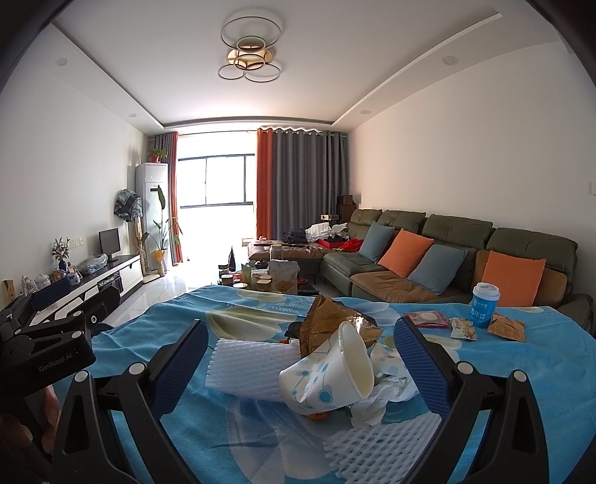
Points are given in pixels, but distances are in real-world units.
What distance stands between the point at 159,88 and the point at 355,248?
3088 mm

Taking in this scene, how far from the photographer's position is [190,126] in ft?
10.097

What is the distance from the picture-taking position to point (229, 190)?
13.017ft

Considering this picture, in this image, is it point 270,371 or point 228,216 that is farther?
point 228,216

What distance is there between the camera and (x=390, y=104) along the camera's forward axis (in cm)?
238.9

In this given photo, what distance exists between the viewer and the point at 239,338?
0.348 metres

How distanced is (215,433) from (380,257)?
2255 mm

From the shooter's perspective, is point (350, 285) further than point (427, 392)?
Yes

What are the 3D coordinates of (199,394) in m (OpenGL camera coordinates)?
(-0.119, -0.162, -0.215)

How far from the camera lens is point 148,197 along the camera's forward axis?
2927 mm

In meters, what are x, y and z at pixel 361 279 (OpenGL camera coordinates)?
(0.467, -0.172, -1.702)

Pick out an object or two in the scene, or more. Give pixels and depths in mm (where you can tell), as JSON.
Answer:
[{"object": "pink packet", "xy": [426, 319], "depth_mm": 386}, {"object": "worktop", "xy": [540, 376]}, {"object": "white foam net sleeve", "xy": [247, 367]}, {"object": "upright blue cup", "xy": [484, 305], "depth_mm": 325}, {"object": "tipped paper cup", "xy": [327, 376], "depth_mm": 150}, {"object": "brown foil wrapper", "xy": [327, 326], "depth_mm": 218}]

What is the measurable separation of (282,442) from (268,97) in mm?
3298

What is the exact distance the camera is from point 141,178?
112.74 inches

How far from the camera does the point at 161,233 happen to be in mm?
3189

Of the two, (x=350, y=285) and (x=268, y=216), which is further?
(x=268, y=216)

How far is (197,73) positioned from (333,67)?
4.643ft

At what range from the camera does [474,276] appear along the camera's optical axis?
1223mm
